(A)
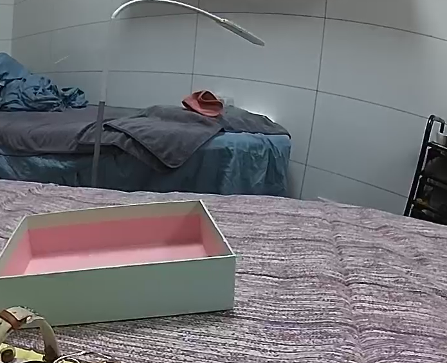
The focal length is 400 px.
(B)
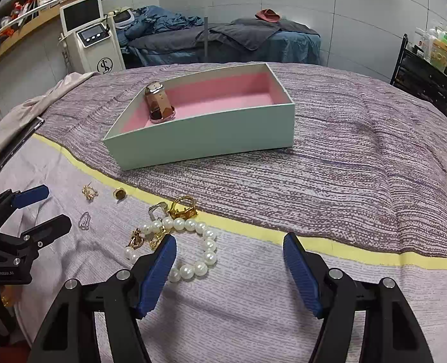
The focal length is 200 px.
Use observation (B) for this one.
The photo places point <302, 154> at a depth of 18.3 centimetres.
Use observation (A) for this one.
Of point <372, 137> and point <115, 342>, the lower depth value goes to point <115, 342>.
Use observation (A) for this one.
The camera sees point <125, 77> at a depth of 202.1 centimetres.
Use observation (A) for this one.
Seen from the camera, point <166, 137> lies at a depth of 104.0 centimetres.
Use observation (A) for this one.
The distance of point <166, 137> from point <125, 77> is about 113.5 centimetres.
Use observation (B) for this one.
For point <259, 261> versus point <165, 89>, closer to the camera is point <259, 261>.
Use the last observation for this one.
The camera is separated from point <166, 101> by 25.4 centimetres.
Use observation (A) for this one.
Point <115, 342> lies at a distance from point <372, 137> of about 132.5 centimetres.
